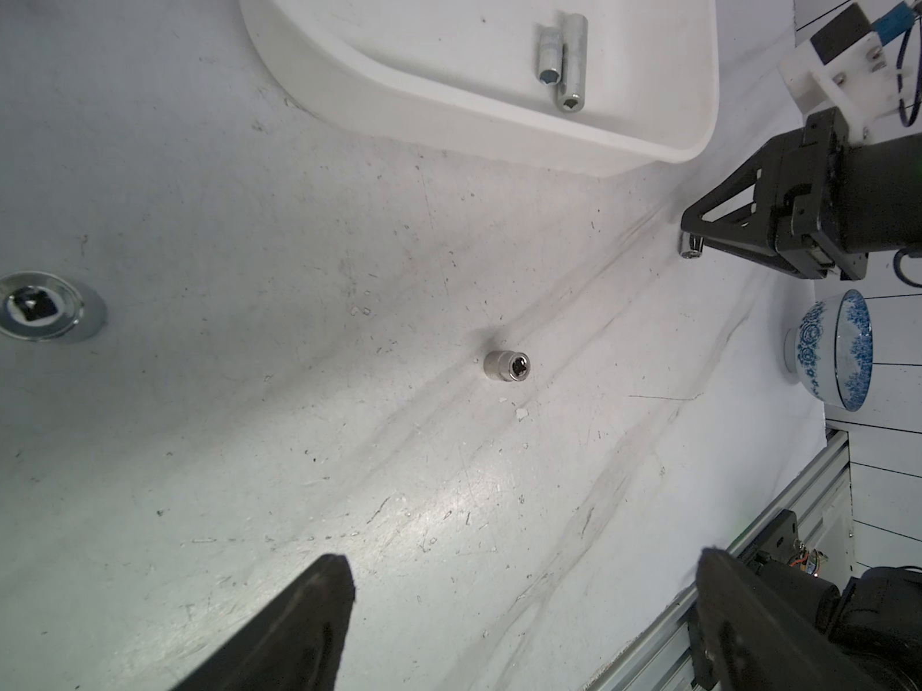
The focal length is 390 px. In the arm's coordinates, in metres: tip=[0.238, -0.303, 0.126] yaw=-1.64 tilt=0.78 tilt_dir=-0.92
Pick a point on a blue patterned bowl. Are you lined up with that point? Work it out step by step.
Blue patterned bowl: pixel (831, 354)
Where the gripper would land if it went straight down: (371, 462)
Error right in the picture ≈ 0.426 m
Error up in the picture ≈ 0.045 m
Picture right, in the arm's axes = (cos(yaw), sin(yaw)) = (cos(-1.64), sin(-1.64)) = (-0.069, -0.998)
Picture up, in the arm's axes = (-sin(yaw), cos(yaw)) = (0.998, -0.069)
Move = error right · picture right + error up · picture up = 0.426 · (-0.069, -0.998) + 0.045 · (0.998, -0.069) = (0.016, -0.428) m
Goal = tip + move = (0.238, -0.303) + (0.016, -0.428) = (0.254, -0.731) m
Length of the move = √(0.016² + (-0.428)²) = 0.428 m
Lined up (within 0.02 m)? 0.428 ≥ 0.02, so no
